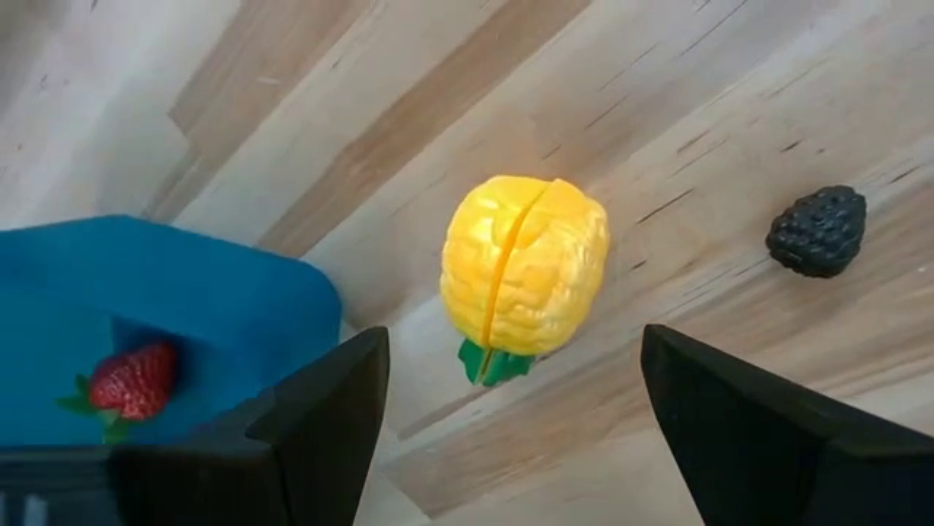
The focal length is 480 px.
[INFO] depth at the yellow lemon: 12 centimeters
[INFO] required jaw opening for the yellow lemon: 5 centimeters
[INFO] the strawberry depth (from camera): 19 centimeters
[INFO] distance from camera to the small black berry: 13 centimeters
